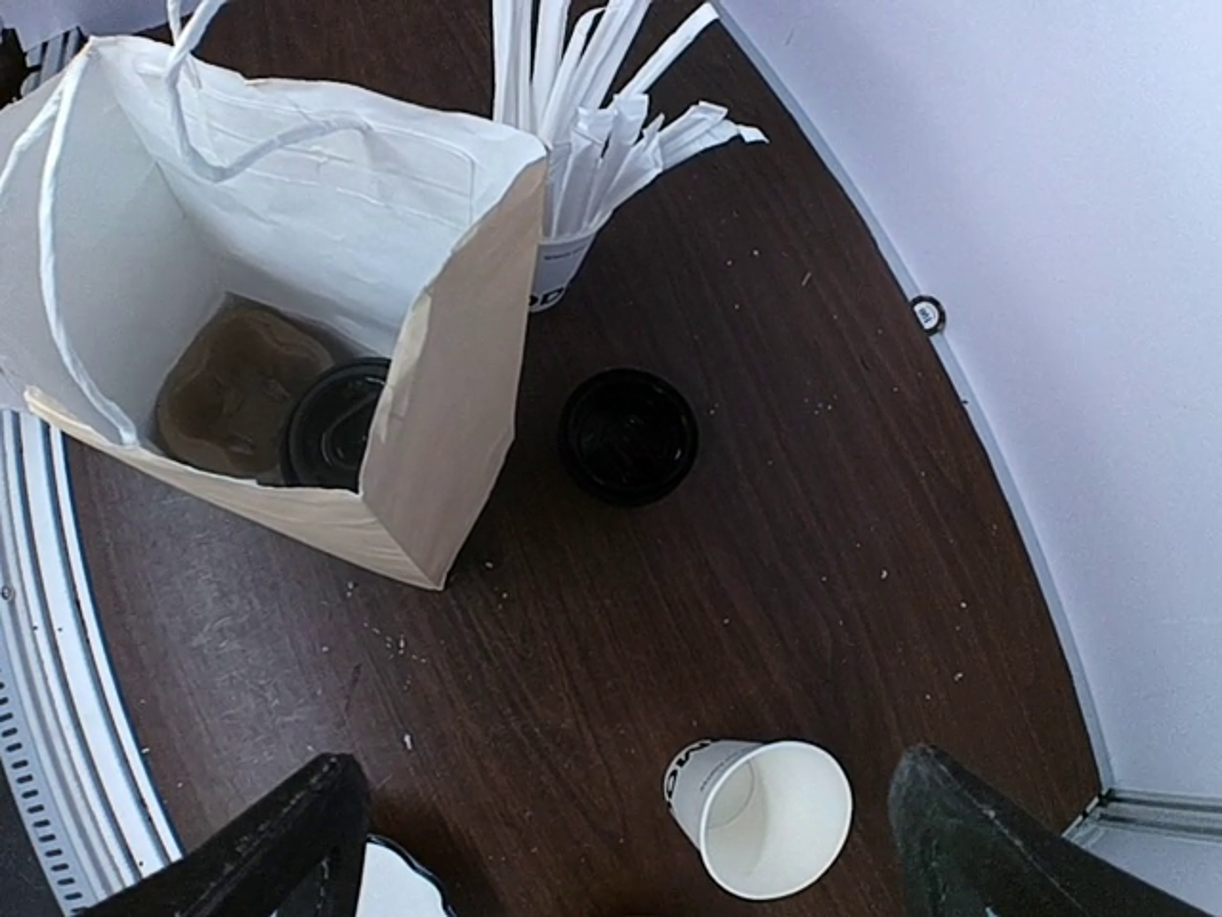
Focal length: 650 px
1. Ignore everything else; how wide is the black lid located at [631, 438]? Give it in cm.
8.8
2. What's nearer the camera in this picture, the black lid located at [631, 438] or the lidless white cup located at [787, 812]?
lidless white cup
